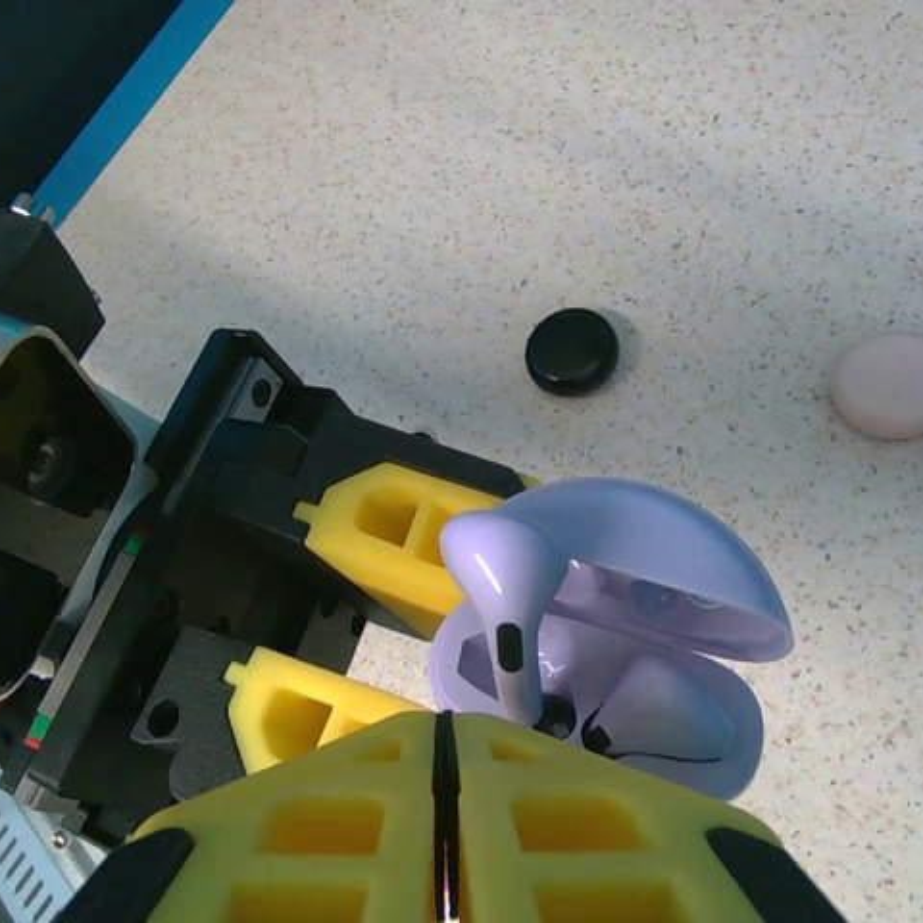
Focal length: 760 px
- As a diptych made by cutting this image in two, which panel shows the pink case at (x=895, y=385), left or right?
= right
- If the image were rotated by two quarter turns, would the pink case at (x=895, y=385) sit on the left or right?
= left
